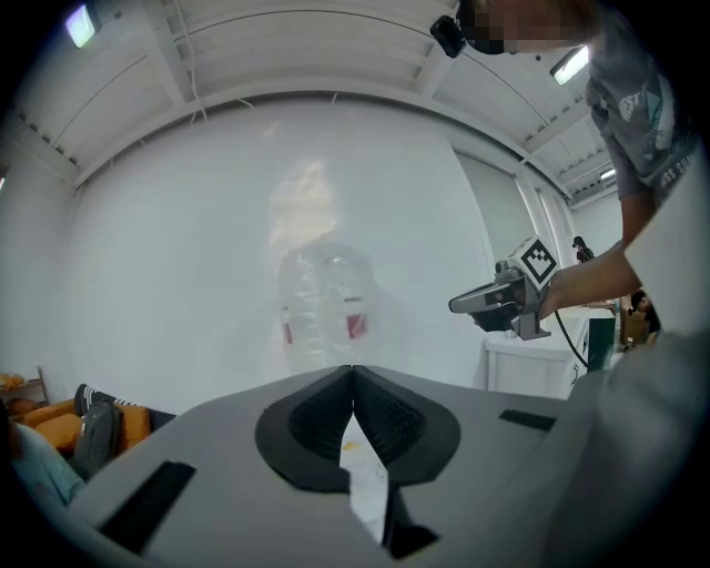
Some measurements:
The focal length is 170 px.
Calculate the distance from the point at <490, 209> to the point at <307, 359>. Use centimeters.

around 168.2 centimeters

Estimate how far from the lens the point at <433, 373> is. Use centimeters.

around 69.9 centimeters

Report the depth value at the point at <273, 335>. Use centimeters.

around 60.7 centimeters

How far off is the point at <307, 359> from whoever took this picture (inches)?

around 14.7 inches

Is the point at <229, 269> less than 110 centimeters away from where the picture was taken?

yes

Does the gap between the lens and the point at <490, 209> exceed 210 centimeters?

no

